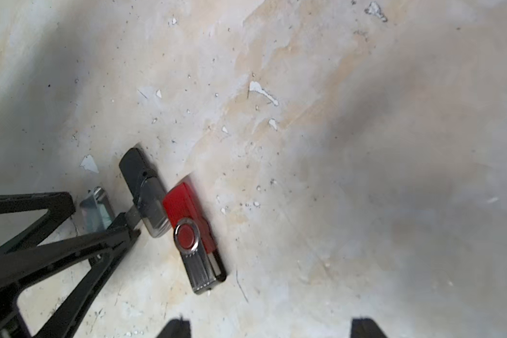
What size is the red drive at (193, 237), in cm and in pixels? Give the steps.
True size ≈ 5.5 cm
Edges: (174, 187), (212, 287)
Apparent size = √((212 - 174)² + (287 - 187)²) = 107 px
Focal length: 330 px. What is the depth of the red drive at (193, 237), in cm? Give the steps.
Depth = focal length × true size / apparent size = 330 × 5.5 / 107 = 17.0 cm
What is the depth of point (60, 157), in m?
0.250
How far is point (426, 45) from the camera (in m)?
0.135
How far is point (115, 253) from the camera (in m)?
0.191
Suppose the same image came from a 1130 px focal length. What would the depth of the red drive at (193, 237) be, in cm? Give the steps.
Depth = focal length × true size / apparent size = 1130 × 5.5 / 107 = 58.1 cm
